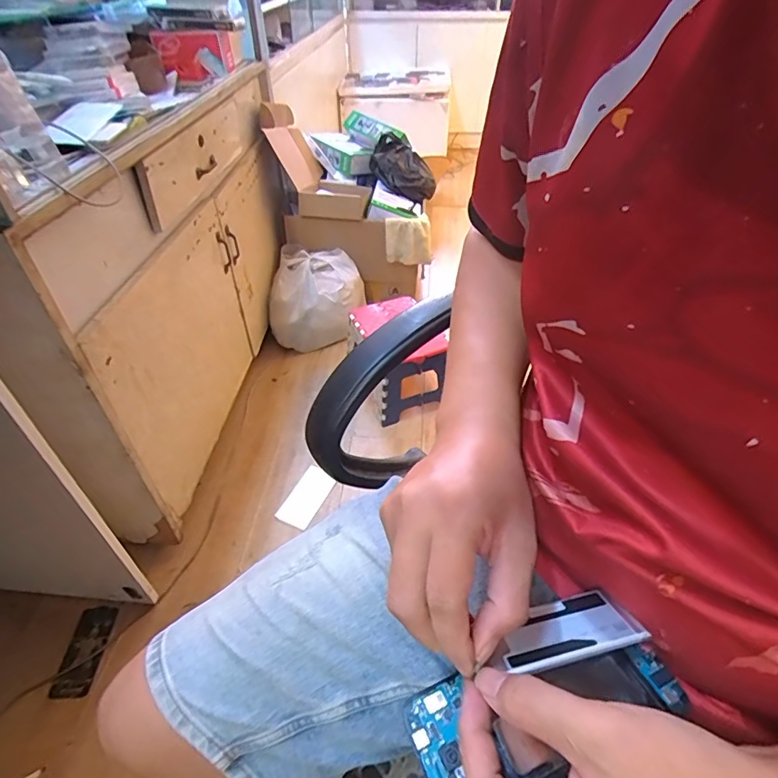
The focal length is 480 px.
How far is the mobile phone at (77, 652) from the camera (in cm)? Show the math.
Edges: (104, 605), (65, 699)
True size across the view ~ 19.5 cm
Size in pixels = sqrt((104 - 65)**2 + (699 - 605)**2) = 102 px
Depth = focal length * true size / size in pixels = 480 * 19.5 / 102 = 91.8 cm
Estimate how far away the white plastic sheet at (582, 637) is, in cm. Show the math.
Edges: (496, 655), (632, 616)
True size across the view ~ 8.5 cm
Size in pixels = sqrt((632 - 496)**2 + (655 - 616)**2) = 141 px
Depth = focal length * true size / size in pixels = 480 * 8.5 / 141 = 28.9 cm
